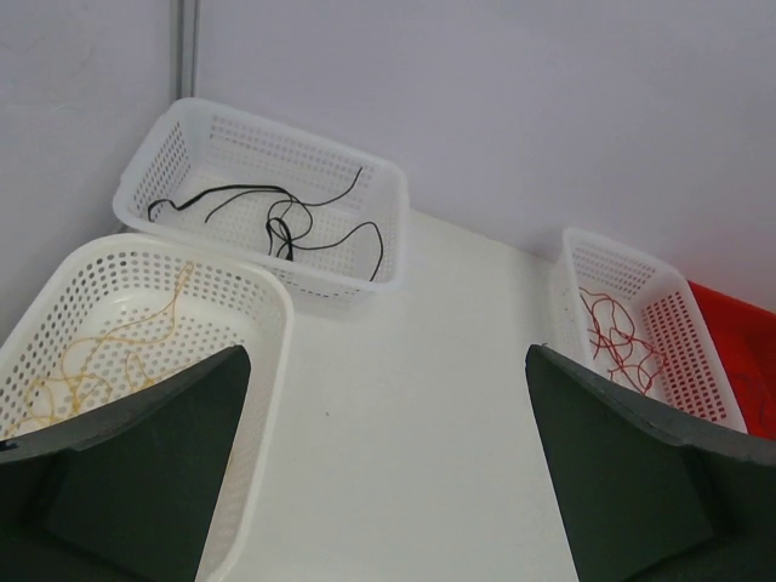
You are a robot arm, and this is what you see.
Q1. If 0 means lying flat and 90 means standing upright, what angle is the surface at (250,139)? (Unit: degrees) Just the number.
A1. 72

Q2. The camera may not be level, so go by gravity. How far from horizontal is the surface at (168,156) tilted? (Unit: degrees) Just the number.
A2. 81

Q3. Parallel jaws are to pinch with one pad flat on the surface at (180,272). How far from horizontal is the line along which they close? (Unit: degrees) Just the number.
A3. 9

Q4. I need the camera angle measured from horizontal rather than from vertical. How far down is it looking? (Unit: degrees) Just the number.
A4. 47

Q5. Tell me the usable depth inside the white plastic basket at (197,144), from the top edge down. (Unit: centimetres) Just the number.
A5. 9.8

